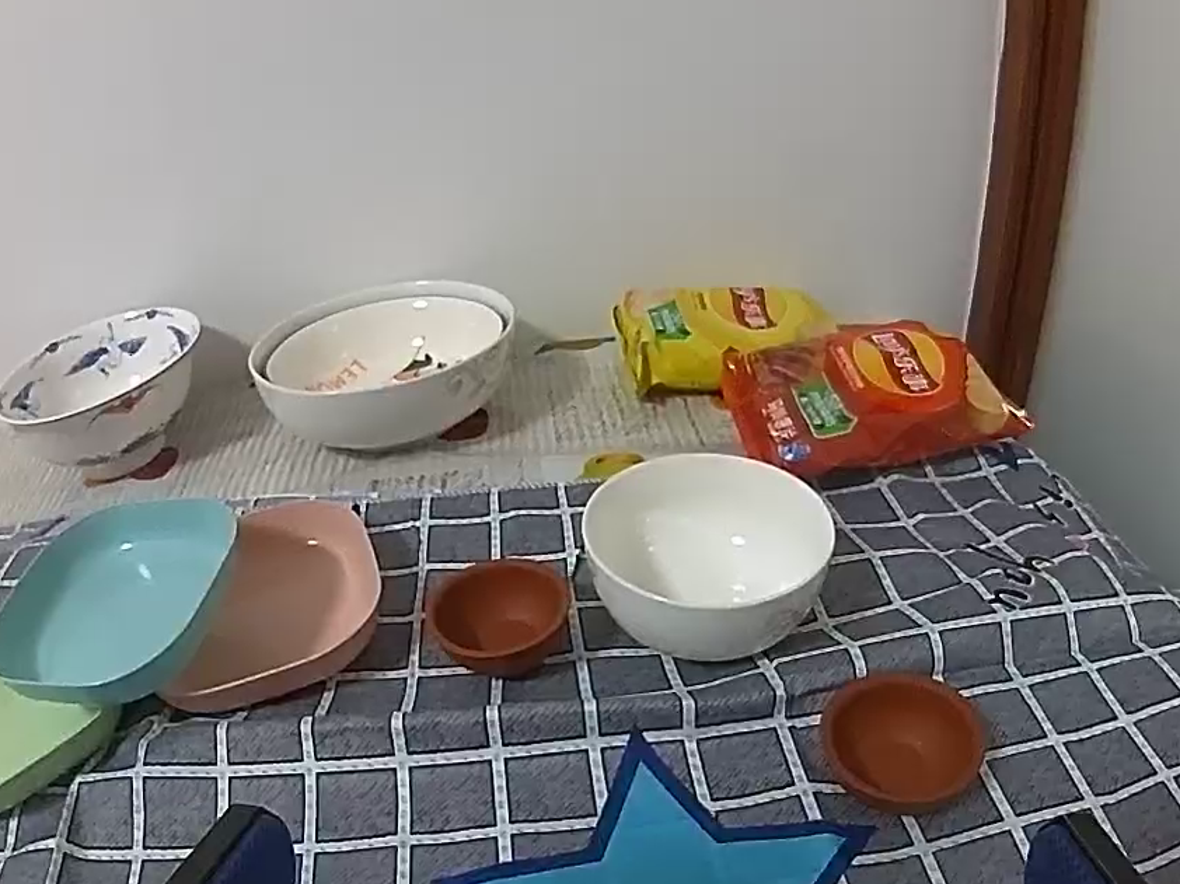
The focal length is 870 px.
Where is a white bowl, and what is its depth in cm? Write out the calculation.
Location: (709, 554)
Edge pixels: (587, 556), (830, 556)
Size in pixels = 830 - 587 = 243 px
Physical size ≈ 11.8 cm
Depth = focal length × physical size / size in pixels = 870 × 11.8 / 243 = 42.2 cm
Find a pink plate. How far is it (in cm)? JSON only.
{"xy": [296, 610], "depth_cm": 44.6}
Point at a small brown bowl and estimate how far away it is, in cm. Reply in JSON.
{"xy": [904, 743], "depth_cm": 37.3}
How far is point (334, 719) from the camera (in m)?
0.366
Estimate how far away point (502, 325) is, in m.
0.604
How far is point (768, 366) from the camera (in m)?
0.542
